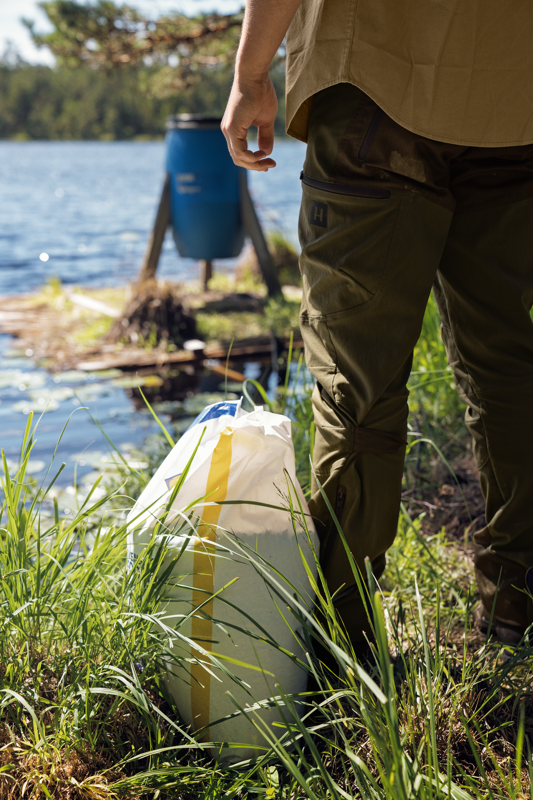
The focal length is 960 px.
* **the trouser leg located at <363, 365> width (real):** 0.19 m
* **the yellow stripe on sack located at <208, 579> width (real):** 0.03 m
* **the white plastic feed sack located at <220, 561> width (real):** 0.33 m
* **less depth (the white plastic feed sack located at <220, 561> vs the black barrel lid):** The white plastic feed sack
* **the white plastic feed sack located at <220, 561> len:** 0.65 m
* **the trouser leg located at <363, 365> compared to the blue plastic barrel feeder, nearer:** The trouser leg
